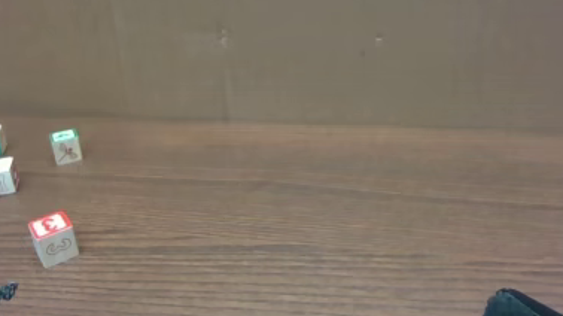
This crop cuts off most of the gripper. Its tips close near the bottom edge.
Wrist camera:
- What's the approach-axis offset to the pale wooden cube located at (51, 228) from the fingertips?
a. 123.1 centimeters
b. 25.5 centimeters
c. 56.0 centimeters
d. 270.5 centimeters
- b.
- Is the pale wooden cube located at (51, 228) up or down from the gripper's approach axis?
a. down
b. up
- a.
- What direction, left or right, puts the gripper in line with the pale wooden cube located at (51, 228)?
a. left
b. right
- a.
